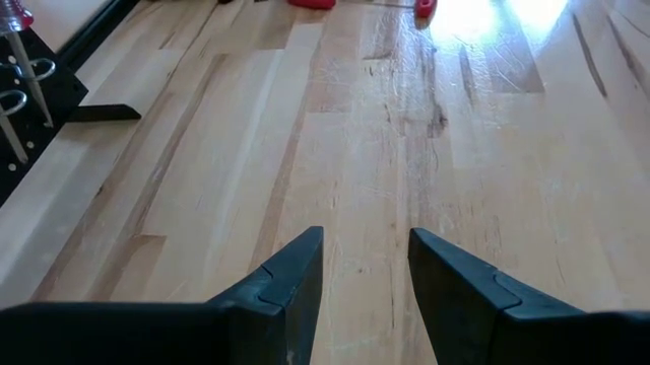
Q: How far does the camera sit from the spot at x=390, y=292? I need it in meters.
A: 0.213 m
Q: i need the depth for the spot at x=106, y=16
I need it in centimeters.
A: 48.3 cm
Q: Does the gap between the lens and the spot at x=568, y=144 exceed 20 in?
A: No
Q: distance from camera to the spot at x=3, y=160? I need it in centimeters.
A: 26.9 cm
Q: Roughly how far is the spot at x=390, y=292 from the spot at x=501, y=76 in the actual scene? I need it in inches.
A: 9.5 in
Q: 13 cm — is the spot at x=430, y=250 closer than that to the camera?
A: Yes
